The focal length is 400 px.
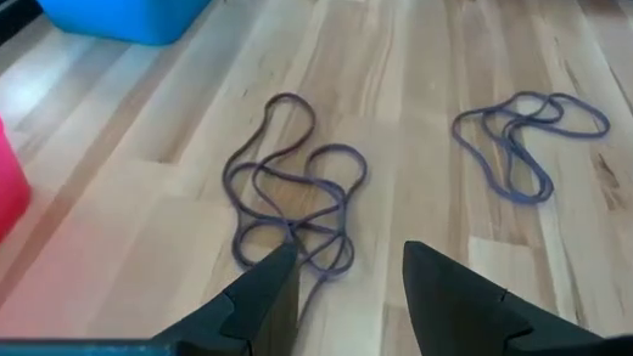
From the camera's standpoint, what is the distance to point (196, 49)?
328 millimetres

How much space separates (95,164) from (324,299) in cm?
16.4

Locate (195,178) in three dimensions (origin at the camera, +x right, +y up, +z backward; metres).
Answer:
(-0.073, 0.000, -0.240)

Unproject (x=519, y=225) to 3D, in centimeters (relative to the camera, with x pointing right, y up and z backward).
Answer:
(11.8, -2.8, -22.7)

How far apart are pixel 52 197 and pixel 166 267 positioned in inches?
3.38

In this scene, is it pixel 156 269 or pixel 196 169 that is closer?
pixel 156 269

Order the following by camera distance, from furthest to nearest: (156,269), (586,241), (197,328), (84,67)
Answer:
(84,67), (586,241), (156,269), (197,328)

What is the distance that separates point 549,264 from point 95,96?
31.3cm

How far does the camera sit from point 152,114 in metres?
0.274

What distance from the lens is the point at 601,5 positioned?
1.356 feet

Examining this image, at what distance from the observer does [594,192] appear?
0.246m

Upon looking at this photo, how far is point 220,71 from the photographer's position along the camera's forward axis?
0.310 meters

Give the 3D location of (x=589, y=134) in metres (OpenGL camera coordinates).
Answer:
(0.197, 0.031, -0.281)

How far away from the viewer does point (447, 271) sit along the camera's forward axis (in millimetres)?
84

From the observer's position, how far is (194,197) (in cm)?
23.0

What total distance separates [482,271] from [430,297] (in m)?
0.139

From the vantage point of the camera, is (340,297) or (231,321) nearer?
(231,321)

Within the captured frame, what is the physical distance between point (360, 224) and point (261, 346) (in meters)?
0.165

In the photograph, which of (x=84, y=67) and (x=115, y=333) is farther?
(x=84, y=67)

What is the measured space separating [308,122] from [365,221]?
89 millimetres

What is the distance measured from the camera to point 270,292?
7.3 centimetres

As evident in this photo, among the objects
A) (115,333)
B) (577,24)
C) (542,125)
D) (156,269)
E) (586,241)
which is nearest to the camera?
(115,333)

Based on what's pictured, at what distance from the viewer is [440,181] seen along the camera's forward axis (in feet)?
0.808
